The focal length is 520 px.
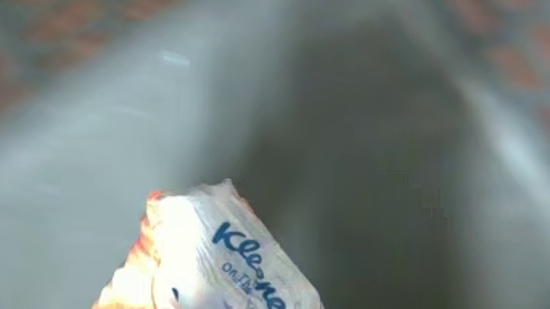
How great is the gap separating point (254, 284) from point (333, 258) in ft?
0.497

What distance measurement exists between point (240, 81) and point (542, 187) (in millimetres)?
164

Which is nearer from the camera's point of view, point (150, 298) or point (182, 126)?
point (150, 298)

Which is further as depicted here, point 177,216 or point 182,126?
point 182,126

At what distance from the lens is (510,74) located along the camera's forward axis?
258 mm

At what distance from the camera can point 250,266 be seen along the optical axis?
92mm

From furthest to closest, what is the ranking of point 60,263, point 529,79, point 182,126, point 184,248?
point 529,79, point 182,126, point 60,263, point 184,248

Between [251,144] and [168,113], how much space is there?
39mm

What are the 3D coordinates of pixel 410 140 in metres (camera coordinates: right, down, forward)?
(0.067, -0.006, 0.259)

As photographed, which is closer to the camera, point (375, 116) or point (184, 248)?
point (184, 248)

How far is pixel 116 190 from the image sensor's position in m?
0.218

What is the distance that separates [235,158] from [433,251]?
105 mm

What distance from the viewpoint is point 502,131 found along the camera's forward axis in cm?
27.0

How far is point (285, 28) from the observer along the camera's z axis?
0.254 metres

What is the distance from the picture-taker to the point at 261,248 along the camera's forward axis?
0.317 feet

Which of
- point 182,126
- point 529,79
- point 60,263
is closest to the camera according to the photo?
point 60,263

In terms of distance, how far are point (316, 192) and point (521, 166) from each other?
0.370 feet

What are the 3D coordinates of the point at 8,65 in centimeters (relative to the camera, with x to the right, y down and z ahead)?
(-9.4, -3.1, 18.7)

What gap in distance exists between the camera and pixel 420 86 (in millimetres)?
267

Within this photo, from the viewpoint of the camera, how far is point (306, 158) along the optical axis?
9.58 inches

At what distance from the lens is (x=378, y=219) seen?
246mm

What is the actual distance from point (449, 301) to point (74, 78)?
0.196 m

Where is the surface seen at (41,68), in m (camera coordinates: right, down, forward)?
(-0.089, -0.032, 0.203)
